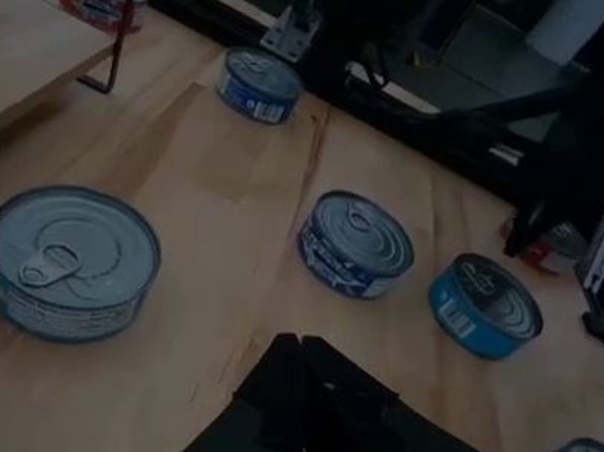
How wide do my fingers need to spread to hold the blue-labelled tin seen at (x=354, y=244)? 7.8 cm
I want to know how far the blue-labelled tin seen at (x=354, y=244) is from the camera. 35.7 cm
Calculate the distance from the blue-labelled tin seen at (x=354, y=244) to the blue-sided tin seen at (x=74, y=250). 19.5 cm
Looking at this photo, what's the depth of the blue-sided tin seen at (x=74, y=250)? 25.2 cm
